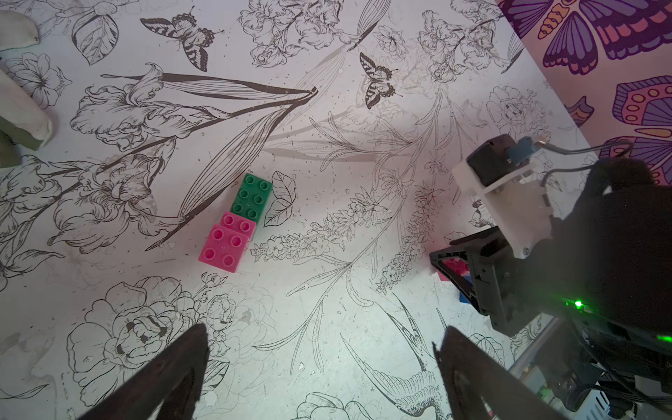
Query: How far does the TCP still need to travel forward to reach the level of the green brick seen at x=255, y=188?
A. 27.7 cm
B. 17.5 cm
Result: B
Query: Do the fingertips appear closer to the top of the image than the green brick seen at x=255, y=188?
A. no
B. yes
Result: A
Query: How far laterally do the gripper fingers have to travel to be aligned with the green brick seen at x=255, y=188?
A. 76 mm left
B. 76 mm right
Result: A
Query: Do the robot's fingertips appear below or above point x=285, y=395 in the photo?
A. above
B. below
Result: A
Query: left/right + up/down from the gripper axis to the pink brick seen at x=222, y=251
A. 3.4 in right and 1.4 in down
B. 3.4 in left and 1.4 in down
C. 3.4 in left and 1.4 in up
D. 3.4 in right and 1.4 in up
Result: B
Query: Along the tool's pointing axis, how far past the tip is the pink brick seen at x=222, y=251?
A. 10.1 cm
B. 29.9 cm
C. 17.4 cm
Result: A
